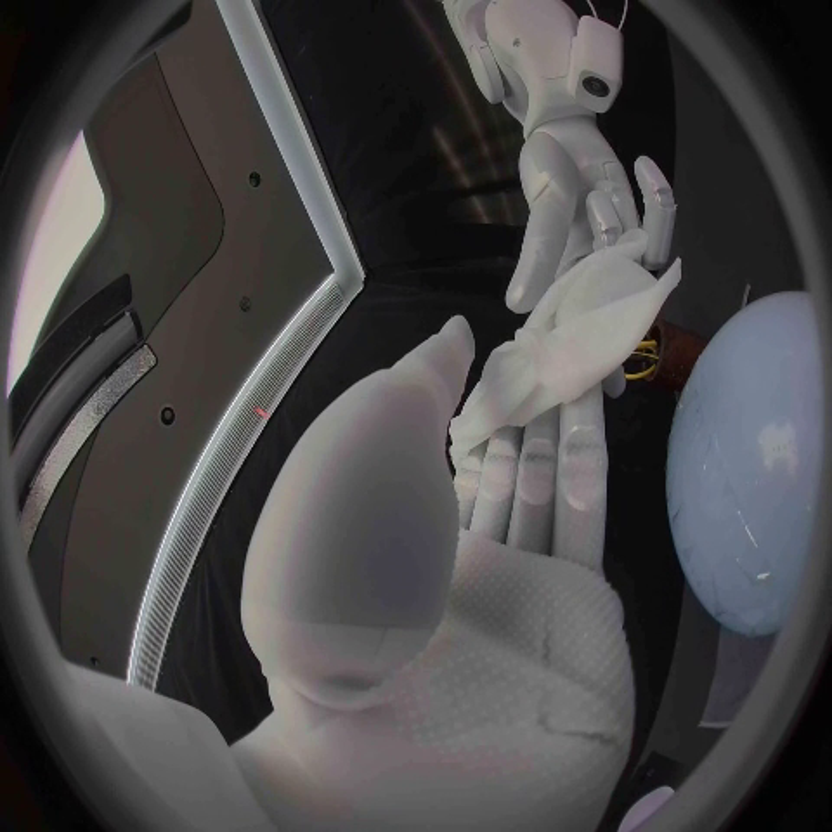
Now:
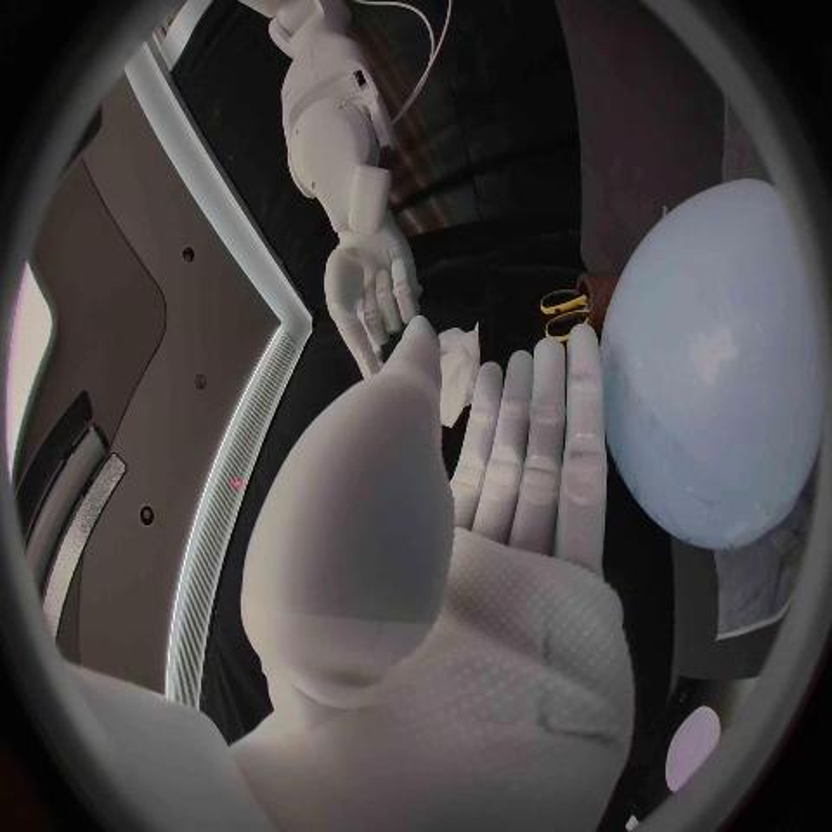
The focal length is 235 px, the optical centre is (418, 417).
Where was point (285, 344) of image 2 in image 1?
[333, 292]
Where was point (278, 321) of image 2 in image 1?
[331, 269]
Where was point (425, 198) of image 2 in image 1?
[496, 191]
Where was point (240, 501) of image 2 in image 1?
[260, 430]
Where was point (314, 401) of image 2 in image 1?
[353, 357]
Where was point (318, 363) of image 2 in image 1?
[363, 321]
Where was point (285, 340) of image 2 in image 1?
[334, 289]
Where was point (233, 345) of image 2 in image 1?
[283, 279]
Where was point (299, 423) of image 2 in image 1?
[333, 374]
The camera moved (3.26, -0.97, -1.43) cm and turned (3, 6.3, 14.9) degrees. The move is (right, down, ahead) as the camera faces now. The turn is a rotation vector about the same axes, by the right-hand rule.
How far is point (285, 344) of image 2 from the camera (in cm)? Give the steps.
Match in image 1: (333, 292)
Lens distortion: too large to triangulate
Estimated depth ≈ 131.0 cm
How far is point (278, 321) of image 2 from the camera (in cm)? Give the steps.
Match in image 1: (331, 269)
Lens distortion: too large to triangulate
Estimated depth ≈ 127.0 cm
